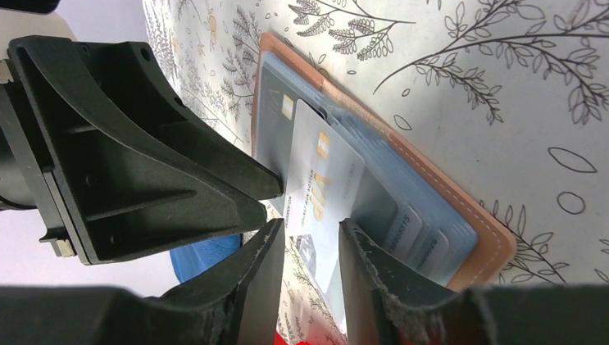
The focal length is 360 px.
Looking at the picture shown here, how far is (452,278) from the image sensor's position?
0.12m

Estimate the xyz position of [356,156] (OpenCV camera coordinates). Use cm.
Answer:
(2.1, -0.6, 13.9)

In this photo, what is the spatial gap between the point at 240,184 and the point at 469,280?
13.4cm

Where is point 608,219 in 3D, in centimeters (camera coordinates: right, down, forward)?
(7.3, 1.1, 8.2)

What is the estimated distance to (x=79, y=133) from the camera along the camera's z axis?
0.16 metres

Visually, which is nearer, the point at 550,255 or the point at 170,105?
the point at 550,255

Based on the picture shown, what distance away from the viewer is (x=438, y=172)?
4.78 inches

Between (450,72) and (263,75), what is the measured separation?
4.16 inches

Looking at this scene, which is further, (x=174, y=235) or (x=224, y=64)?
(x=224, y=64)

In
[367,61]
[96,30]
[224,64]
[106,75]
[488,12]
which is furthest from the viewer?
[96,30]

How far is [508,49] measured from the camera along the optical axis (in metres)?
0.09

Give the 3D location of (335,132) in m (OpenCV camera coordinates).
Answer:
(0.013, -0.017, 0.148)

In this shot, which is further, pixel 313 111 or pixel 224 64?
pixel 224 64

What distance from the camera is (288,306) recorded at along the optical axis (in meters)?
0.27

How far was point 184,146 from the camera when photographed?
8.11 inches

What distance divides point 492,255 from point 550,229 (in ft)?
0.06

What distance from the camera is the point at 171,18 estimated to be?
0.34 meters

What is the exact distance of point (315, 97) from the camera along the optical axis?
159 mm

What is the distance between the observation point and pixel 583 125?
0.08 meters

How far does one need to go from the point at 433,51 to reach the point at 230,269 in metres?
0.09

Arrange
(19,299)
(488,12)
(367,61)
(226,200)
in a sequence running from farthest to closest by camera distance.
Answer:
(226,200) → (367,61) → (488,12) → (19,299)

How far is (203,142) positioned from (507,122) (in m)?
0.16

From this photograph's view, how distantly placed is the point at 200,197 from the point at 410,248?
97 millimetres
